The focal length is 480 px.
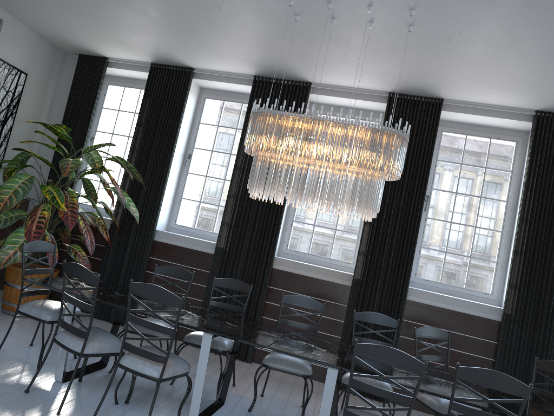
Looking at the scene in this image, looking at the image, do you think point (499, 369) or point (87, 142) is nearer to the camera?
point (499, 369)

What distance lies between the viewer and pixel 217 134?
6351mm

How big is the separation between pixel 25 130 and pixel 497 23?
563 centimetres

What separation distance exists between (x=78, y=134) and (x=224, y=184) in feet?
6.80

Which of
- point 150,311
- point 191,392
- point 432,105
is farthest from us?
point 432,105

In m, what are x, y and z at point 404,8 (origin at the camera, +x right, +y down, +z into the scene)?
(0.97, -1.36, 3.64)

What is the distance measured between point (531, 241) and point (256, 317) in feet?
9.88

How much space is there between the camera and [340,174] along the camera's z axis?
3.55 metres

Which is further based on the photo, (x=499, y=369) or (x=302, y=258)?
(x=302, y=258)

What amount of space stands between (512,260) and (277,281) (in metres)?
2.50

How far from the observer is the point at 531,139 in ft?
16.5

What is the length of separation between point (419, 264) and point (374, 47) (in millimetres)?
2534

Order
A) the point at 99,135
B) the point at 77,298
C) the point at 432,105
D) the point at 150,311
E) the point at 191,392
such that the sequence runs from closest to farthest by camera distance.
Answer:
the point at 150,311
the point at 77,298
the point at 191,392
the point at 432,105
the point at 99,135

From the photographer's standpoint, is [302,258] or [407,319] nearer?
[407,319]

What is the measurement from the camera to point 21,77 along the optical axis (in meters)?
5.96

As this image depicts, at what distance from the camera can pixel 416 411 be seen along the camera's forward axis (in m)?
4.91

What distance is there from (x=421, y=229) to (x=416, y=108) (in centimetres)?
138

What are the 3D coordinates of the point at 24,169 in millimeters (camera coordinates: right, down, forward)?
(-3361, -259, 6370)

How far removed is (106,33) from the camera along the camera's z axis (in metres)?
5.56

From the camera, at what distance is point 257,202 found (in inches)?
222

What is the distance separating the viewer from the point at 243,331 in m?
3.53

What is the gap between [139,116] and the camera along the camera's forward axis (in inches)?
244

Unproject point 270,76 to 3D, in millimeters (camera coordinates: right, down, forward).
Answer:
(-82, -1355, 5800)
